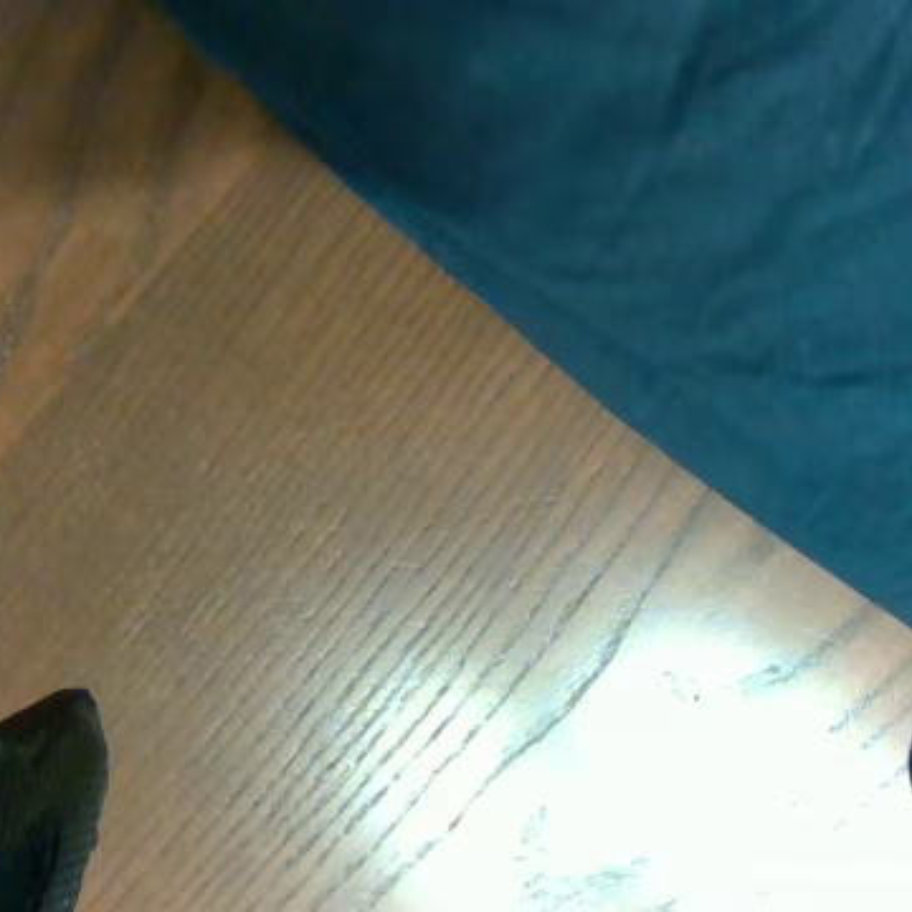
Relative to the gripper, the dark blue garment at <900, 239> is on the right.
Looking down the gripper's axis, the fingertips are behind the dark blue garment at <900, 239> by 0.143 metres.
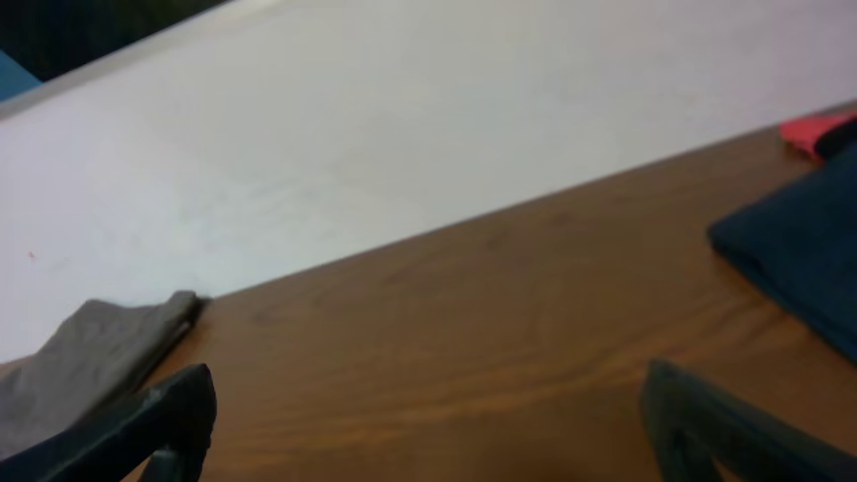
Relative to the gripper, the dark blue garment at <786, 240> is on the right.
Looking down the gripper's axis, the fingertips are behind the dark blue garment at <786, 240> by 0.233 metres.
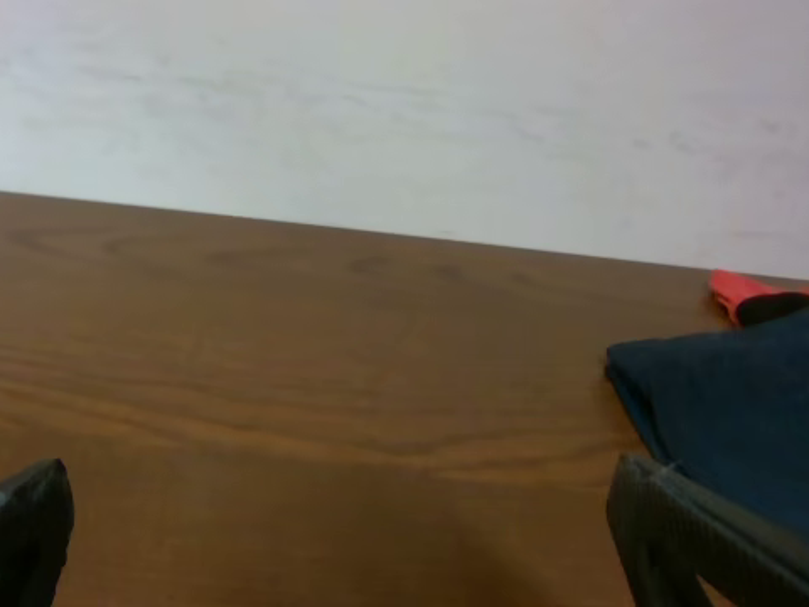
Relative to the gripper, the dark blue garment at <750, 402> is on the right.
Looking down the gripper's axis, the fingertips are behind the dark blue garment at <750, 402> by 0.221 metres.
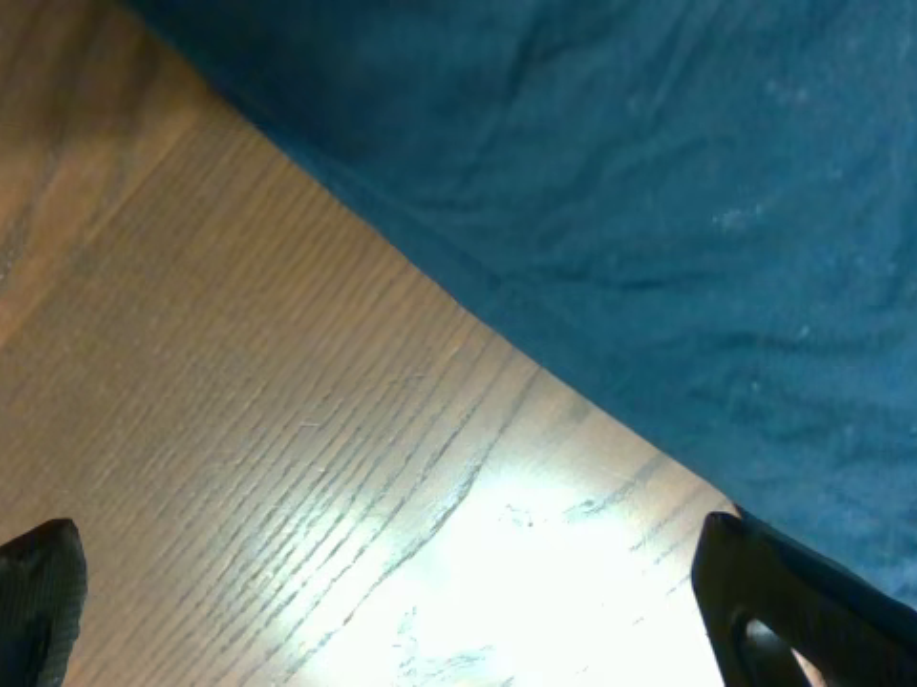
Relative to the gripper, the dark blue garment at <684, 180> is on the right.
Looking down the gripper's axis, the fingertips are behind the dark blue garment at <684, 180> by 0.142 metres.
